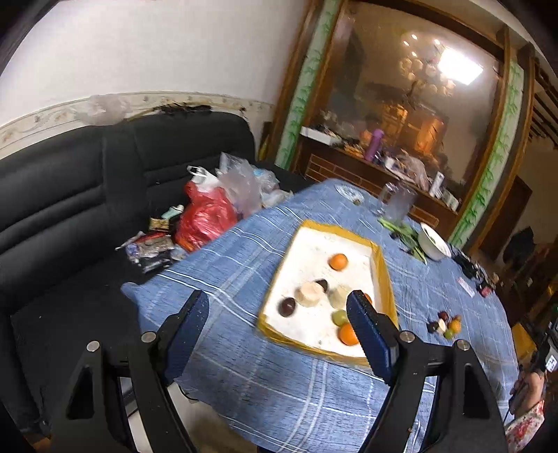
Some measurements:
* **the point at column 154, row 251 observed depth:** 70 cm.
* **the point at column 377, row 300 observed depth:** 34 cm.
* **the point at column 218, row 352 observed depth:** 21 cm.
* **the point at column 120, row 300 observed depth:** 53 cm.
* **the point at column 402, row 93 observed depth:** 102 cm.
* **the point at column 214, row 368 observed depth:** 19 cm.
